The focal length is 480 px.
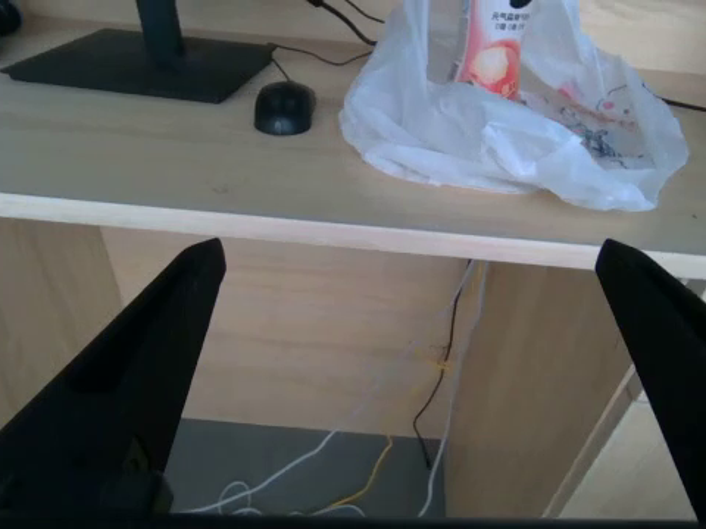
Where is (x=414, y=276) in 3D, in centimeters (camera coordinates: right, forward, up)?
(11.5, 91.0, -2.6)

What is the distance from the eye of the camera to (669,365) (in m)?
0.09

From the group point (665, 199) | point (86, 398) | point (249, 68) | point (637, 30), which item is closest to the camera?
point (86, 398)

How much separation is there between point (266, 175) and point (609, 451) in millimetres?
396

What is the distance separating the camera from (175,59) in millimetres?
543

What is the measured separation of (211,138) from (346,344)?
27.07 inches

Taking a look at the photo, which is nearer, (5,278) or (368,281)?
(5,278)

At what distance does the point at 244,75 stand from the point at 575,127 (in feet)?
1.11

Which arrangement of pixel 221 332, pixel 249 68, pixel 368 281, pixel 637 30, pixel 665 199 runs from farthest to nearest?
pixel 221 332, pixel 368 281, pixel 637 30, pixel 249 68, pixel 665 199

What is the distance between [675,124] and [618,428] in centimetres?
27.7

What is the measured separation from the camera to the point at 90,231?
2.911ft

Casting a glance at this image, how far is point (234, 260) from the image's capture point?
0.93 metres

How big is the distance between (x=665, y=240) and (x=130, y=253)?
0.89m

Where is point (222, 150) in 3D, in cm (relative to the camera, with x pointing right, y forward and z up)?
(-10.5, 39.3, 9.1)

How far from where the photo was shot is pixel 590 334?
0.46 m

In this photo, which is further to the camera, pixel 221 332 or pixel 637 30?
pixel 221 332

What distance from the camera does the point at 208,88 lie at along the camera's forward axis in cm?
48.3

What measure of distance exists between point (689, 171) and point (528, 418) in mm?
355

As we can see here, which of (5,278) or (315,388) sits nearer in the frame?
(5,278)

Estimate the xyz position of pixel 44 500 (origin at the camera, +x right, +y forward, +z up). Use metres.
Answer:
(-0.040, 0.064, -0.031)

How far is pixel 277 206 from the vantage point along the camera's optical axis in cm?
33.1

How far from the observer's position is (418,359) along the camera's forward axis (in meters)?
1.01

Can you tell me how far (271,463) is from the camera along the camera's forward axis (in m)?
1.13
